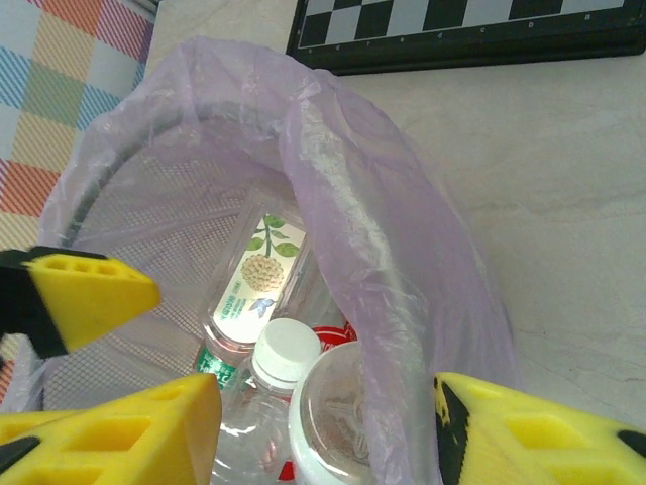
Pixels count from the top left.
Is the white bottle at (252,454) on the gripper's right or left side? left
For this image, determine the depth of the white bottle at (252,454). [metres] about 0.24 m
